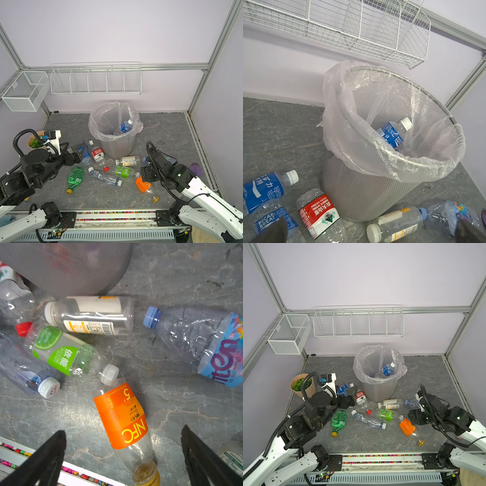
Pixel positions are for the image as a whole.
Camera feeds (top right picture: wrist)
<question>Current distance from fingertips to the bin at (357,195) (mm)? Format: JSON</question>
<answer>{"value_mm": 259}</answer>
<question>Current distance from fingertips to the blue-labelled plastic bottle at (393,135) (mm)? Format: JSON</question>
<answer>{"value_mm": 349}</answer>
